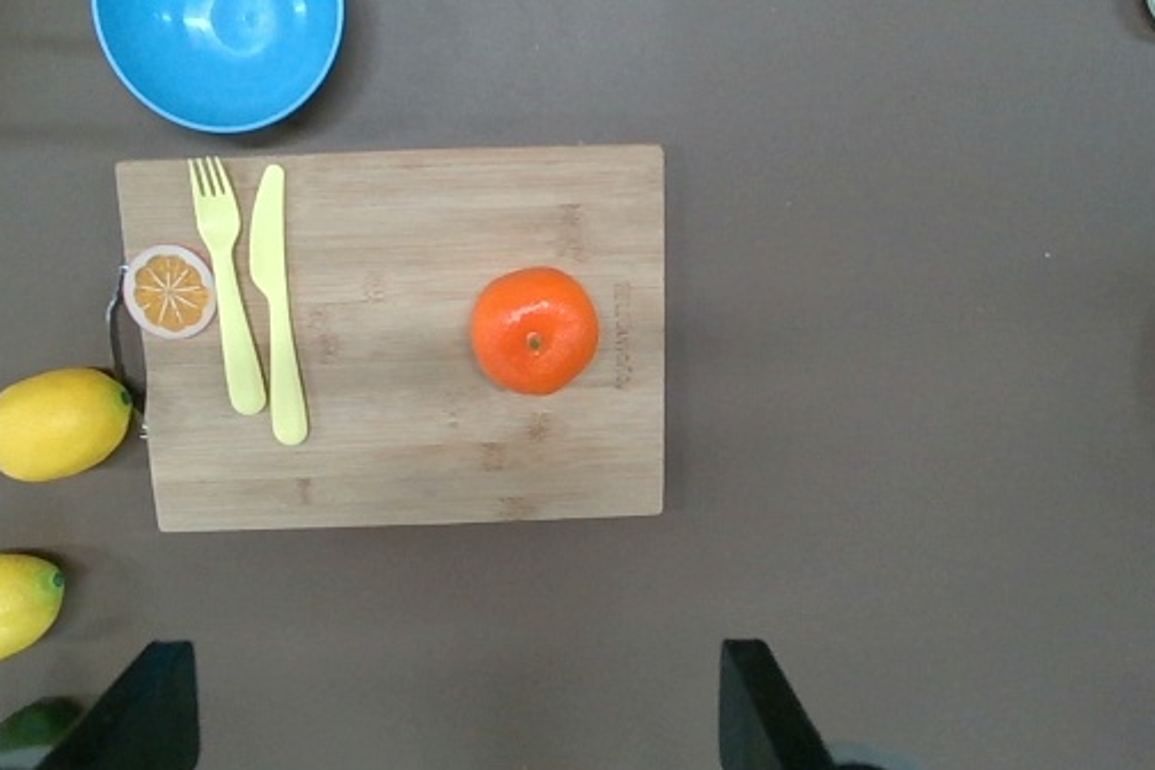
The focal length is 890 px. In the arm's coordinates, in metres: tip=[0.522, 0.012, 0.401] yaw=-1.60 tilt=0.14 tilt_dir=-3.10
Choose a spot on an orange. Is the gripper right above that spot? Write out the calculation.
Orange: at (537, 326)
Spot straight below the gripper: (491, 290)
Offset right in the picture ≈ 0.024 m
Offset up in the picture ≈ -0.016 m
Picture right, in the arm's axes = (cos(yaw), sin(yaw)) = (cos(-1.60), sin(-1.60)) = (-0.029, -1.000)
Picture up, in the arm's axes = (-sin(yaw), cos(yaw)) = (1.000, -0.029)
Move = offset right * picture right + offset up * picture up = 0.024 * (-0.029, -1.000) + (-0.016) * (1.000, -0.029) = (-0.017, -0.024) m
Target = tip + move = (0.522, 0.012) + (-0.017, -0.024) = (0.505, -0.012) m
Distance to move = sqrt((-0.017)^2 + (-0.024)^2) = 0.029 m
Lined up (within 0.02 m)? 0.029 >= 0.02, so no
